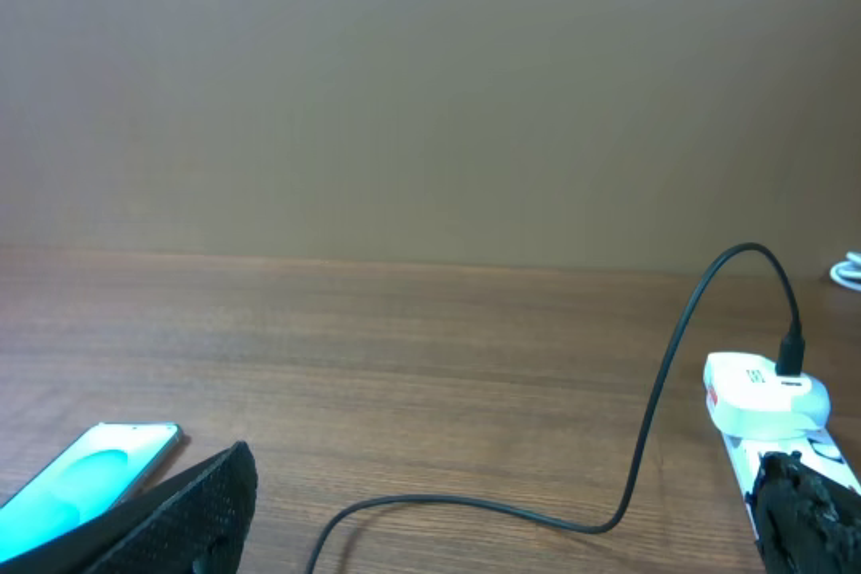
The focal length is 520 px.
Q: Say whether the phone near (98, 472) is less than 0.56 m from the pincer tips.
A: yes
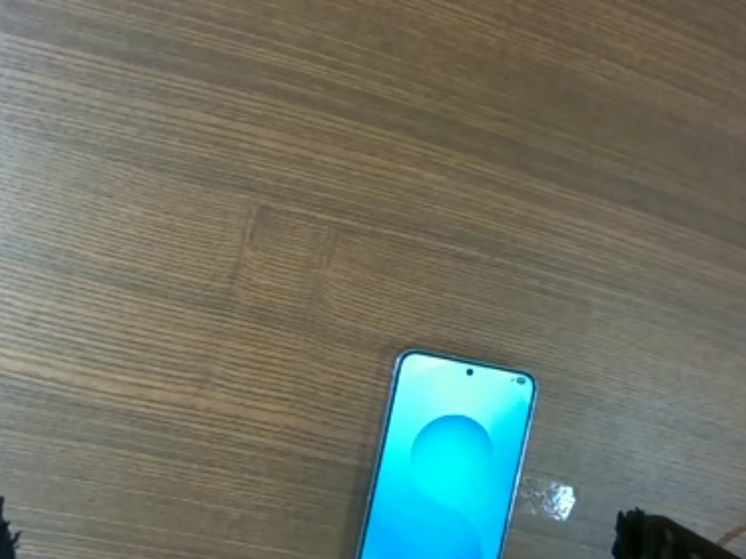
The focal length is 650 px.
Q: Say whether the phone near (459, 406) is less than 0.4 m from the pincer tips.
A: yes
